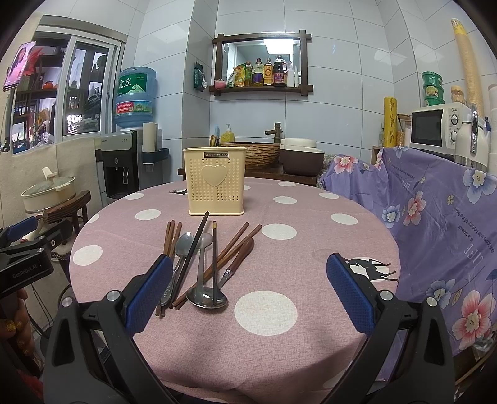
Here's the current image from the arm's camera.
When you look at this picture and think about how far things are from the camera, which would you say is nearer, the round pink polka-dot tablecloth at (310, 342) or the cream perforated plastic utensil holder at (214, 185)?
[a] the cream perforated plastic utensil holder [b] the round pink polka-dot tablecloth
[b]

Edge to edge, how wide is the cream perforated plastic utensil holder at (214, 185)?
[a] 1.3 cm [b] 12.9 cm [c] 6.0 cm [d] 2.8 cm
[b]

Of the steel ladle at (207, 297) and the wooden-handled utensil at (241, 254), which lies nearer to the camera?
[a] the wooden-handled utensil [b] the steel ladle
[b]

